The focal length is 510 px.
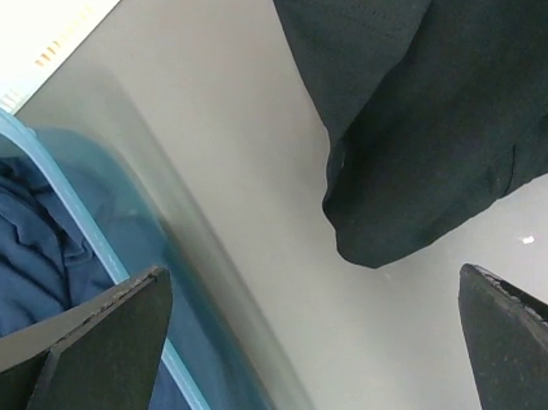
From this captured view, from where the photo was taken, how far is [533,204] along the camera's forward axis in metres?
0.21

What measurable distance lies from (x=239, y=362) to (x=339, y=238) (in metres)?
0.10

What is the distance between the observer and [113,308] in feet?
0.36

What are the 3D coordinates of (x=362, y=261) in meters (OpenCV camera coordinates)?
(0.043, 0.027, 0.242)

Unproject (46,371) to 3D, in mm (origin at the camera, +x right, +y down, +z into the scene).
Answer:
(-37, 27, 84)

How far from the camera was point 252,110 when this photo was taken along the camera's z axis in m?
0.27

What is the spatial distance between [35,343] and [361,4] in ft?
0.63

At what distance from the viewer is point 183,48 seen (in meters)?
0.28

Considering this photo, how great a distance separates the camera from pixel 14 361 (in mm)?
81

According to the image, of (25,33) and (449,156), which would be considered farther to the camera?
(25,33)

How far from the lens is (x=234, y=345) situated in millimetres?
303

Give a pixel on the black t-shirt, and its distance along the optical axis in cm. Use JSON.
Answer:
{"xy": [498, 59], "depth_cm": 20.2}

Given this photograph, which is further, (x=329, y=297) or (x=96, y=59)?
(x=96, y=59)

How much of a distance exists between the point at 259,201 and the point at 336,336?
8.5 cm

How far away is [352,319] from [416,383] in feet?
0.15

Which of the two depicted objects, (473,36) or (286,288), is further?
(286,288)

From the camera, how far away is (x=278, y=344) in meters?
0.29

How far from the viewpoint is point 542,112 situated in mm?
198
